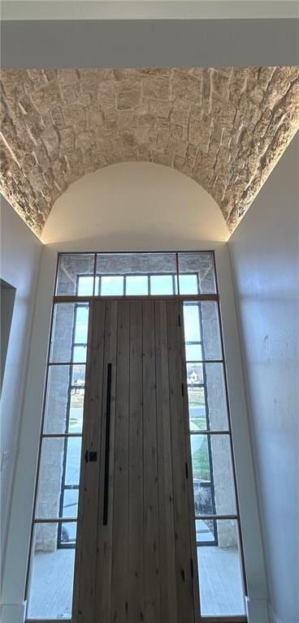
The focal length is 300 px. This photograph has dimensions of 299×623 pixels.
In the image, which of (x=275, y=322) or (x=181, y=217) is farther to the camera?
(x=181, y=217)

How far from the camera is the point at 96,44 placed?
3.53 feet

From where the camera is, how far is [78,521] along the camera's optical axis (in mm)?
2109

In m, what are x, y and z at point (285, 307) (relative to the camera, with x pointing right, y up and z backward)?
(0.74, 0.02, -1.61)

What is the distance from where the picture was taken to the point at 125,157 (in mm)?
3070

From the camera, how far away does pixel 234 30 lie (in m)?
1.04

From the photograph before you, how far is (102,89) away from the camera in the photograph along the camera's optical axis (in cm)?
225

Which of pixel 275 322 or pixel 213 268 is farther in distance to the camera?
pixel 213 268

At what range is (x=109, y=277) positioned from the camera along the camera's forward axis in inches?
109

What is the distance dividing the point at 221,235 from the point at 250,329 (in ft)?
3.45

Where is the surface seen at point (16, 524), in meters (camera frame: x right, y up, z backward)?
(-0.94, -1.50, -2.08)

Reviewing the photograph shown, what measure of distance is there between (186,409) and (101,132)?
8.31ft

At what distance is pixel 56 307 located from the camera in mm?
2670

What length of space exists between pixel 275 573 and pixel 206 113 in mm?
3224

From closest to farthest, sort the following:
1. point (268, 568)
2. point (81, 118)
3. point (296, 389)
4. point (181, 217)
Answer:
point (296, 389) → point (268, 568) → point (81, 118) → point (181, 217)

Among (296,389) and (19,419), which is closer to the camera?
(296,389)

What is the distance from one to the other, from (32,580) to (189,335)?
2101 mm

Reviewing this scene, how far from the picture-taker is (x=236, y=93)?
198cm

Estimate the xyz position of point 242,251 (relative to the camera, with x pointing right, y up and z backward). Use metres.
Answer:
(0.75, 0.49, -2.38)

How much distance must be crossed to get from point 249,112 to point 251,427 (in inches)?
87.6

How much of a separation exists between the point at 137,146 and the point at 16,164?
1220mm

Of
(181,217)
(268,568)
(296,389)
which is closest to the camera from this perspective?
(296,389)

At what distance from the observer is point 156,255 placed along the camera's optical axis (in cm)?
283
